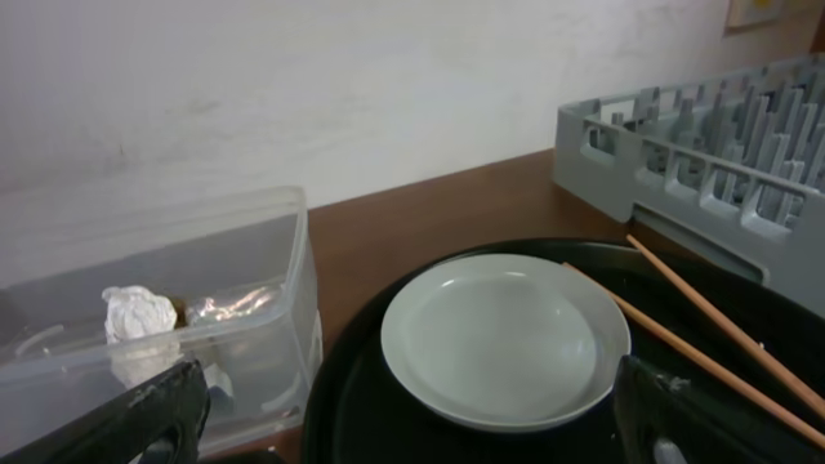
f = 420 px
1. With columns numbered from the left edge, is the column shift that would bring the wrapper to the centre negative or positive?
Positive.
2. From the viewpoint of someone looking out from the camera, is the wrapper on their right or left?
Left.
